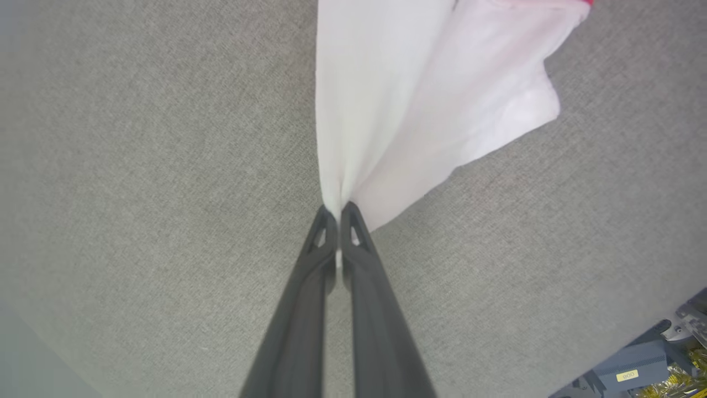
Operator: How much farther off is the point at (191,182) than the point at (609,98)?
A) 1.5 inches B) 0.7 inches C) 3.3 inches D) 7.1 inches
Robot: A
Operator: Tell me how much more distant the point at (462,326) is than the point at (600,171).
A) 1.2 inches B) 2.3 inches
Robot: A
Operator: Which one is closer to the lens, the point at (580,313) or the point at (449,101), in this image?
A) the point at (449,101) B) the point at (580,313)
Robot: A
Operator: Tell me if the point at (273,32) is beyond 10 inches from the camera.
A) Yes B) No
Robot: B
